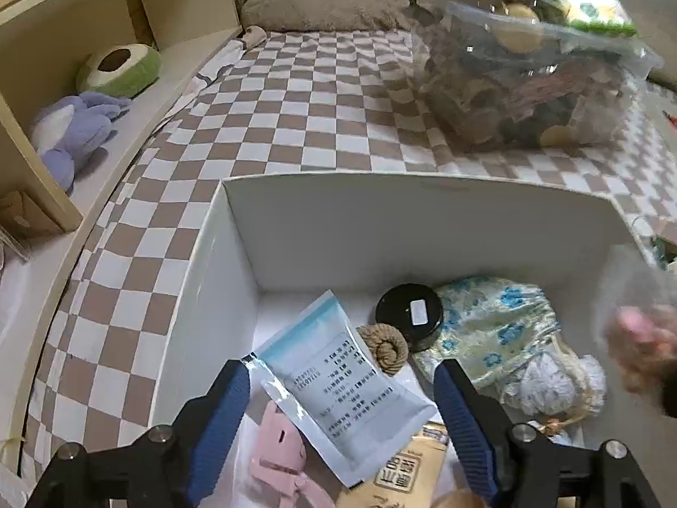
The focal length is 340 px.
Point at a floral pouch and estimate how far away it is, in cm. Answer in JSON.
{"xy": [497, 326], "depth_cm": 22.4}
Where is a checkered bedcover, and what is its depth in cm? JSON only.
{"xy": [320, 121], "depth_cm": 42.1}
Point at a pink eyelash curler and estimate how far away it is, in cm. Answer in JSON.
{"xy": [287, 497], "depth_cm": 15.7}
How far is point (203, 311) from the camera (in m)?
0.156
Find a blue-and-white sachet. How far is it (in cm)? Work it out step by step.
Position in the image: (342, 386)
Endpoints: (298, 427), (372, 359)
Span in the image = sqrt((372 - 298)**2 + (427 - 359)**2) = 100 px
Real span ~ 5.7 cm
Distance = focal length * real span / span in the image = 340 * 5.7 / 100 = 19.4 cm
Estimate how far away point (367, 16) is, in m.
0.617
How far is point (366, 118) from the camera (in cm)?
42.5
